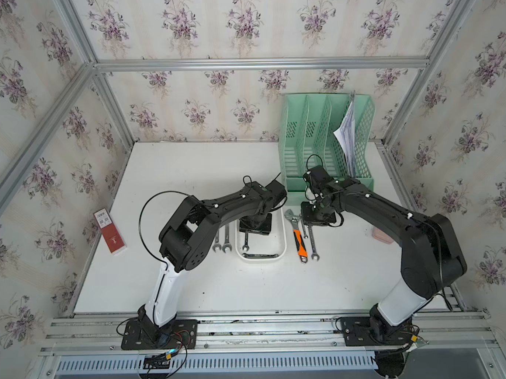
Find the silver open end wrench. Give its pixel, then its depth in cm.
(315, 255), 89.4 cm
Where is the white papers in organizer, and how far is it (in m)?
(345, 132), 0.883 m
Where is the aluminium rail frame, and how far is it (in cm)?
(225, 340), 74.1 cm
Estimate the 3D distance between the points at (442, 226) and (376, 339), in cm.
42.9
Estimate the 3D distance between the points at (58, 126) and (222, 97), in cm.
57.5
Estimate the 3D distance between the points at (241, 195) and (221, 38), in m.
0.59
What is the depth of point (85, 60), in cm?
92.6
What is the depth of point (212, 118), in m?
1.18
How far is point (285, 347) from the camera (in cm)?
73.5
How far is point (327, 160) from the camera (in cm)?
115.9
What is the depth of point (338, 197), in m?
0.64
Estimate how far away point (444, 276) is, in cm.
46.8
